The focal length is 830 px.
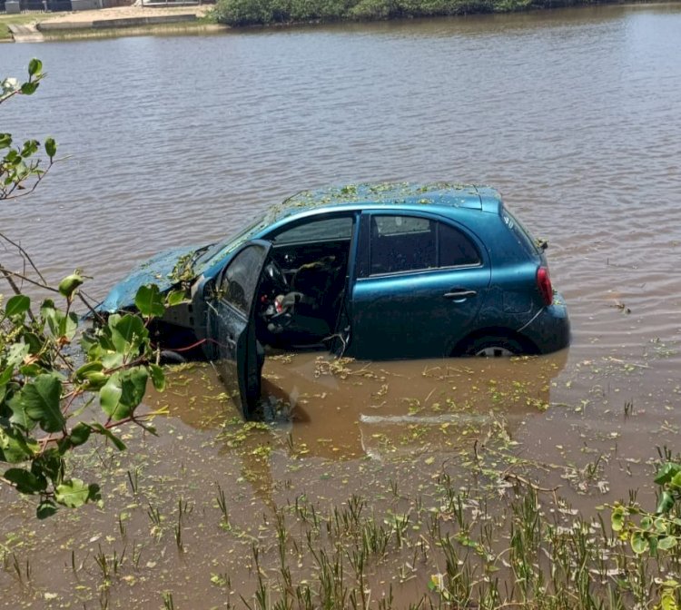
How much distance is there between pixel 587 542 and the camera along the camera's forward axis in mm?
4719

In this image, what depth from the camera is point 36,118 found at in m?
22.3

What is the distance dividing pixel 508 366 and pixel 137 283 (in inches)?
138

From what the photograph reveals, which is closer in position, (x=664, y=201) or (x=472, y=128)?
(x=664, y=201)

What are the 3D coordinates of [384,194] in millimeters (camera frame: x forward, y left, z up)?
(7422, -396, 992)

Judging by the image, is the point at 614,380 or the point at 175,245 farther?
the point at 175,245

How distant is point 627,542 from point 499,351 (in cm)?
270

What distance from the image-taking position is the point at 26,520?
5.50 metres

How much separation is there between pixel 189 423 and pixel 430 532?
256cm

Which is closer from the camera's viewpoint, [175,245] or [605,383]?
[605,383]

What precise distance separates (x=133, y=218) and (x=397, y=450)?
8.75 metres

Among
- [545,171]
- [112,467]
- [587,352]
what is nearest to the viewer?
[112,467]

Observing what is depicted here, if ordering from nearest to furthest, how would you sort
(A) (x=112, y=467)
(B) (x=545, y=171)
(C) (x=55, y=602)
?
(C) (x=55, y=602)
(A) (x=112, y=467)
(B) (x=545, y=171)

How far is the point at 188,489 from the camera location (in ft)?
19.0

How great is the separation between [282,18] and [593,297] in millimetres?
49870

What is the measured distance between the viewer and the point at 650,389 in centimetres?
686

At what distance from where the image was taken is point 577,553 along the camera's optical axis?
4.53 metres

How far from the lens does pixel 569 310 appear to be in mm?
8766

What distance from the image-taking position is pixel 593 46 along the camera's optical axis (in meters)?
30.2

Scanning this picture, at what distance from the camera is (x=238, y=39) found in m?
46.0

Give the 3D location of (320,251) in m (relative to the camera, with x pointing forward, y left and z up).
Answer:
(7.44, 0.18, 0.48)

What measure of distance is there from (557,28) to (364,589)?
37.2 m

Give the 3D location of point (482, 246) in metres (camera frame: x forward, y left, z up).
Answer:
(6.89, -1.19, 0.49)
